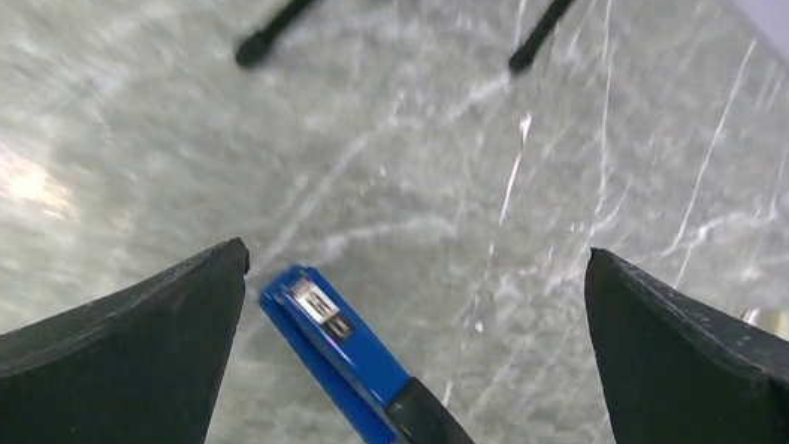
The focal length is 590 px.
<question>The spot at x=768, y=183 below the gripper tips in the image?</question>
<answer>No.</answer>
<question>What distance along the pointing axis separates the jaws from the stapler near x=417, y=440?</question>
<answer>1.1 cm or so.</answer>
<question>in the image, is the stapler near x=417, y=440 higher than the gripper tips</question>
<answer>No.</answer>
